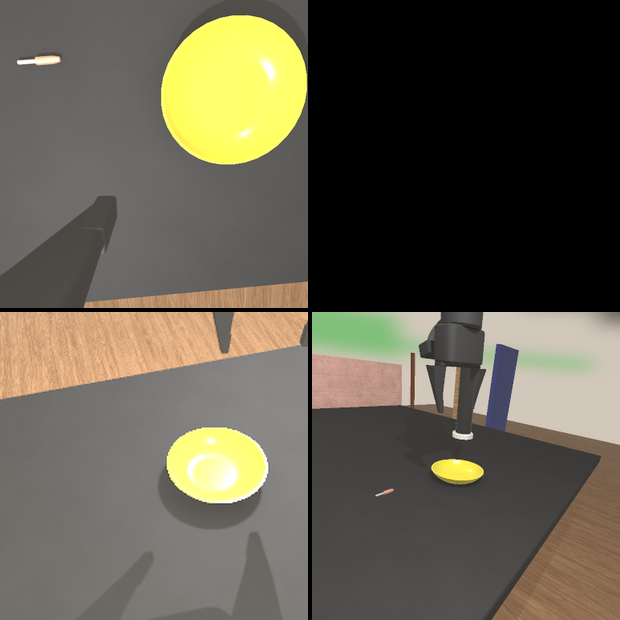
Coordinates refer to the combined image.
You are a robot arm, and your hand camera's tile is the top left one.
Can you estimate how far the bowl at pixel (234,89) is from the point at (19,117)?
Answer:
219 mm
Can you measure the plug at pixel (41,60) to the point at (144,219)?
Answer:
199 mm
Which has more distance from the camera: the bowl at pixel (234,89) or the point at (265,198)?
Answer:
the point at (265,198)
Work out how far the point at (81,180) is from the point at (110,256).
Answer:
106 mm
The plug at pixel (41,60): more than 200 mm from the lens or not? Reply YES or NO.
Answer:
YES
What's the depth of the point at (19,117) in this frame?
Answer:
272 mm
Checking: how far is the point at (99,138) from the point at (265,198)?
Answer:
199 mm
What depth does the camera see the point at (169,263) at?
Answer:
331 mm
